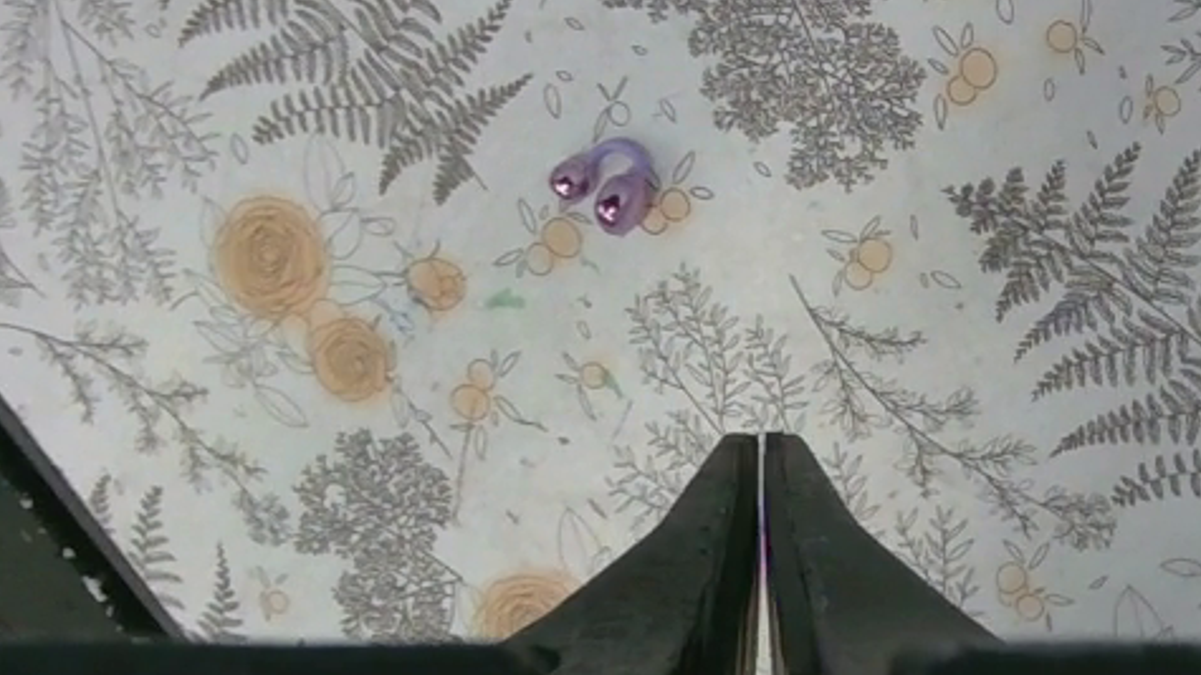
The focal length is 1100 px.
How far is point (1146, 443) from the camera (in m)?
0.316
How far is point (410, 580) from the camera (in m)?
0.359
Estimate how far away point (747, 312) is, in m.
0.329
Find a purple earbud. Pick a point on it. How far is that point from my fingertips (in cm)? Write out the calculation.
Where the fingertips would meet: pixel (760, 460), depth ≈ 14.9 cm
Purple earbud: pixel (625, 188), depth ≈ 32.6 cm
Forward = object depth - fingertip depth = 32.6 - 14.9 = 17.7 cm
Right of the fingertips ≈ -4.1 cm
Down from the fingertips ≈ -5.9 cm
Distance = √(forward² + right² + down²) = √(17.7² + (-4.1)² + (-5.9)²) = 19.1 cm
